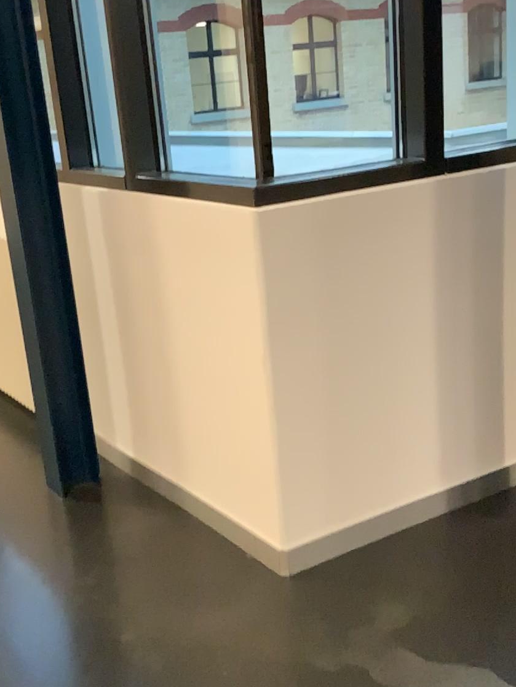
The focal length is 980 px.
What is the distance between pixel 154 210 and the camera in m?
2.97

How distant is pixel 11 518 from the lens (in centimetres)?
336

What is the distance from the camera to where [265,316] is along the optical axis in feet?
8.50

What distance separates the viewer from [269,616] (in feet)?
8.60

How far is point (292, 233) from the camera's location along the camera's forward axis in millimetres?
2600

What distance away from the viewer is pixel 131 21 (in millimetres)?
3033

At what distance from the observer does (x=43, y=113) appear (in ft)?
11.2

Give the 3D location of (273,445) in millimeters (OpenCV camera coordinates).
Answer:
(45, 280, 2679)

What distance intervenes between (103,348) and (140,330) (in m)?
0.27

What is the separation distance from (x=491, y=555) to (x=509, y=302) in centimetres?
78

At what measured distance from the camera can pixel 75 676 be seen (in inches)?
95.3

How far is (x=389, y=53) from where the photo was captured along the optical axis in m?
2.78

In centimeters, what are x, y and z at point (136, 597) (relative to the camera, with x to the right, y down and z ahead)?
(-35, 72, 277)

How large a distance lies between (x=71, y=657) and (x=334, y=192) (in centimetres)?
140

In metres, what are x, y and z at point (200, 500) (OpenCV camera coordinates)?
(-0.19, 0.51, 3.19)
